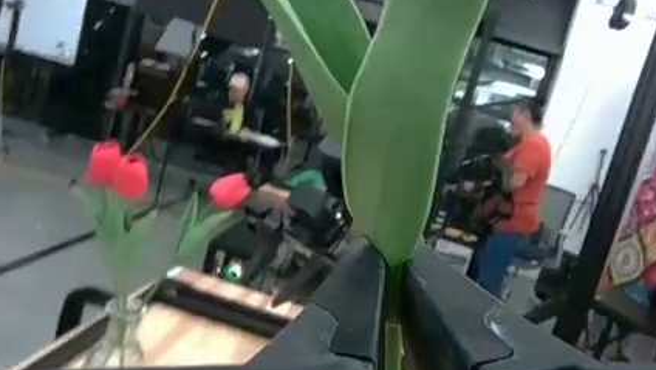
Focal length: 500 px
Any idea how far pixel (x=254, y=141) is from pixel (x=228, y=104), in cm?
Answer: 43.3
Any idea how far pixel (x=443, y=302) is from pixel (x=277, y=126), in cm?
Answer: 509.4
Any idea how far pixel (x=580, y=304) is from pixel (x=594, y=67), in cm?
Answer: 481.8
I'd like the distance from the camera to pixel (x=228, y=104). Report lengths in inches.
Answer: 184.4
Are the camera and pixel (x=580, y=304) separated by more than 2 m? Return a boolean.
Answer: False
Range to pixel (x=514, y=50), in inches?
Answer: 199.5
